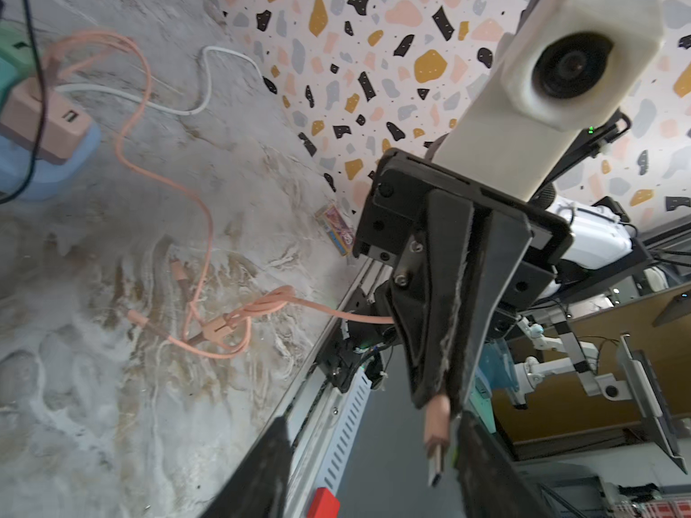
To approach the blue power strip at pixel (11, 170) from the side away from the pink lead at pixel (210, 234), do I come in from the right or left, in the camera view?
(A) left (B) right

(A) left

Scanning this photo from top to bottom, which do you reach first, the pink adapter at pixel (53, 117) or the pink lead at pixel (210, 234)?
(A) the pink lead (B) the pink adapter

(B) the pink adapter

Would a small rightward step of the gripper, as seen by the wrist camera, shrink its side-to-side gap to the pink adapter at pixel (53, 117)?
(A) no (B) yes

(A) no

If the blue power strip at pixel (11, 170) and the pink lead at pixel (210, 234) swapped places, would the blue power strip at pixel (11, 170) look smaller to the camera afterward?
(A) no (B) yes

(B) yes

Scanning the image like a line of Arabic text, which would you come to first, the pink adapter at pixel (53, 117) or the pink lead at pixel (210, 234)?
(A) the pink adapter (B) the pink lead

(B) the pink lead

Is more or less of the blue power strip at pixel (11, 170) found on the photo's left half than on its right half?
(A) more (B) less

(A) more

